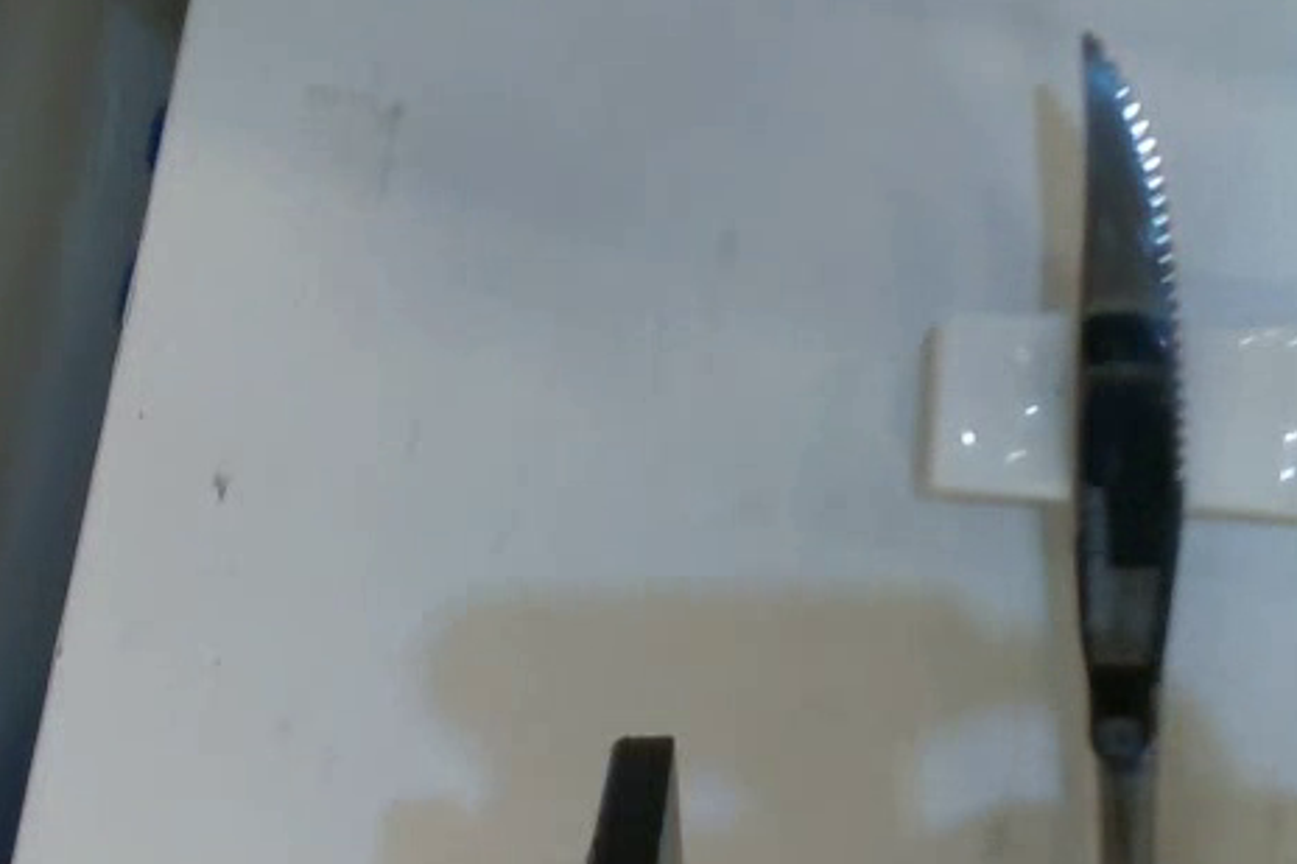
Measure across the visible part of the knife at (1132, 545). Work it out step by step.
True size ≈ 1.6 cm
Endpoints: (1074, 545), (1178, 545)
Apparent size = 1178 - 1074 = 104 px
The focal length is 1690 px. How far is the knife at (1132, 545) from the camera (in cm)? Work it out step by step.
Distance from the camera = focal length × true size / apparent size = 1690 × 1.6 / 104 = 26.0 cm
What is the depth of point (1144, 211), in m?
0.288
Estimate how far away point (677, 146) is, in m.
0.307
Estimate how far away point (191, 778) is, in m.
0.321
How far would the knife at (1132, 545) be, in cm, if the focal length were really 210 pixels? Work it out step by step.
Distance from the camera = focal length × true size / apparent size = 210 × 1.6 / 104 = 3.2 cm
